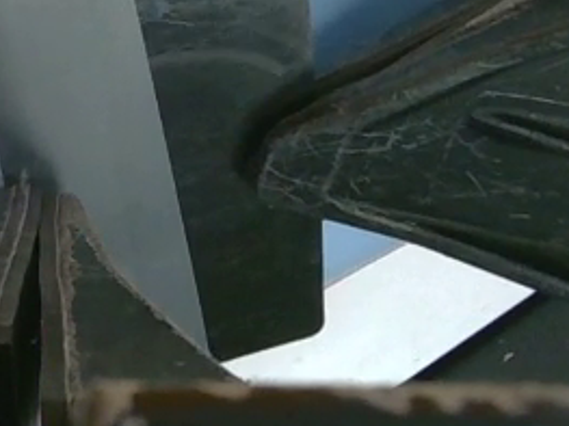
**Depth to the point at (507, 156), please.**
The point at (507, 156) sits about 16 cm away.

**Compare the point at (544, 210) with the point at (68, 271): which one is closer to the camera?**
That's the point at (68, 271).

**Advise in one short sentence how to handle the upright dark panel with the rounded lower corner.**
Grip it gently by its flat sides so it does not bend or slip.

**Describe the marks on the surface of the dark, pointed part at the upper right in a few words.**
Fine, pale scratches and scuffs

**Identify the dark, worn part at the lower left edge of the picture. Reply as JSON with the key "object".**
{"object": "gripper finger"}

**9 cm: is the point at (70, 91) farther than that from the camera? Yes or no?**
Yes.

